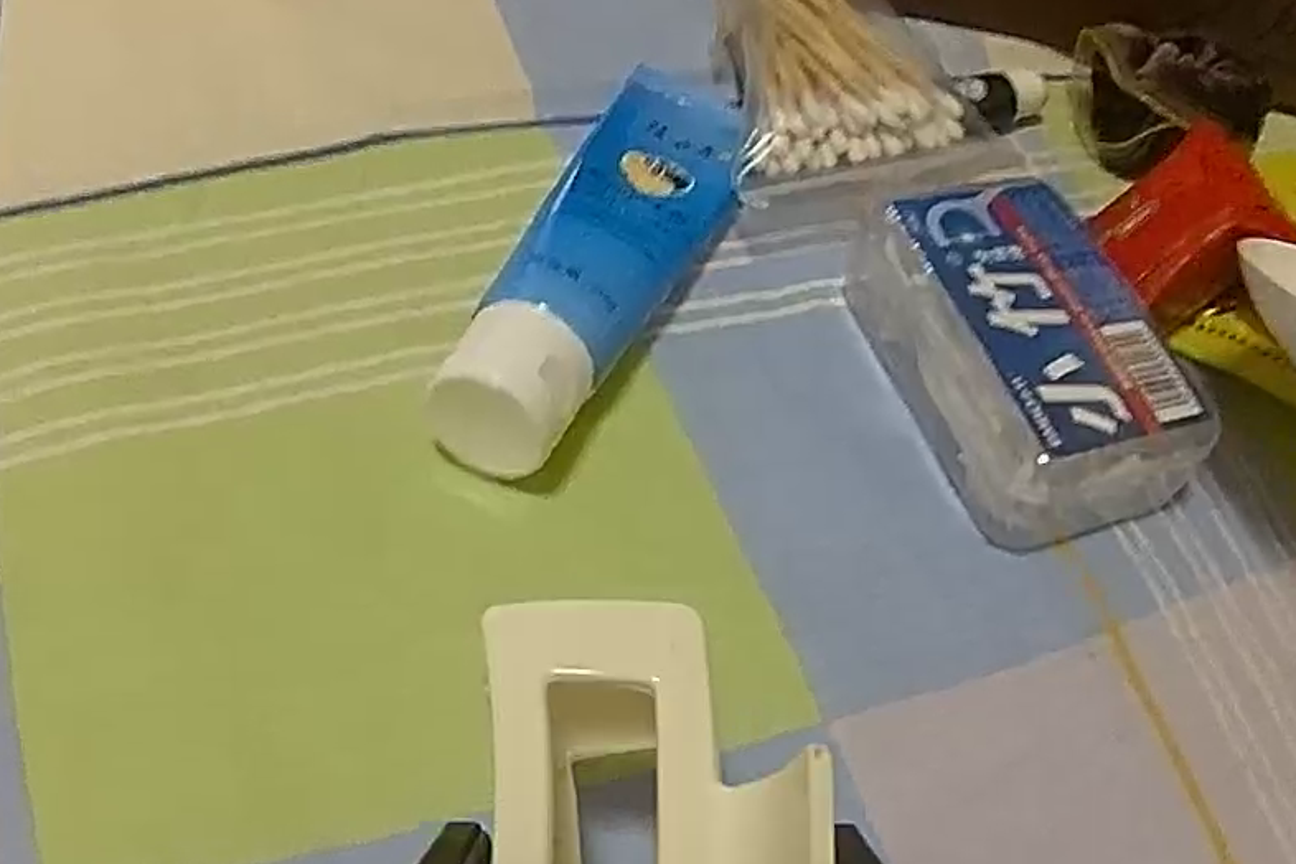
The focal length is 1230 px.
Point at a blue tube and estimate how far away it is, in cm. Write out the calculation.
Pixel: (642, 198)
Edges: (523, 237), (648, 319)
Size in pixels = √((648 - 523)² + (319 - 237)²) = 149 px
Physical size ≈ 3.2 cm
Depth = focal length × physical size / size in pixels = 1230 × 3.2 / 149 = 26.4 cm
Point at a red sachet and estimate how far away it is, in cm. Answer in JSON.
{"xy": [1181, 220], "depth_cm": 27.2}
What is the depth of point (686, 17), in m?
0.333
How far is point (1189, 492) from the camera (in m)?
0.272
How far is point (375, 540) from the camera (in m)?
0.235
